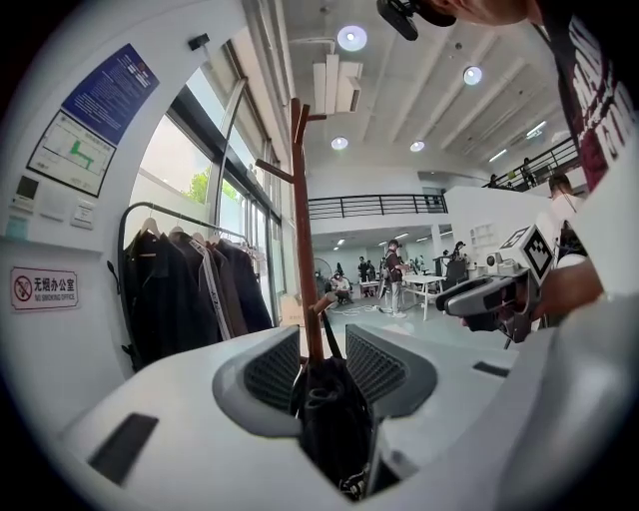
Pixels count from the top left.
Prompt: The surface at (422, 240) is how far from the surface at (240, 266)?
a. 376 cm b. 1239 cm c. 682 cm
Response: c.

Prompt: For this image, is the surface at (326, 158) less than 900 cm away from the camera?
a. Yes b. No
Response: a.

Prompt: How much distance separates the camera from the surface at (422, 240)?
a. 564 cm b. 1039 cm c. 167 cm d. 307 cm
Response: a.

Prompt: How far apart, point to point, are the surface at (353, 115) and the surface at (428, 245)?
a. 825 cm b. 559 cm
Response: b.

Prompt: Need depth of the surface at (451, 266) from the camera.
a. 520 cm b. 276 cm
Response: b.

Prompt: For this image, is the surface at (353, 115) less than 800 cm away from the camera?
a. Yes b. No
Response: a.

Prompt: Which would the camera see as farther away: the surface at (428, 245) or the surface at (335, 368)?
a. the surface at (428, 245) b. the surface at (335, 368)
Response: a.

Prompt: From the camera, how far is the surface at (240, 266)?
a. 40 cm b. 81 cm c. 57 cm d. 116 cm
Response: b.

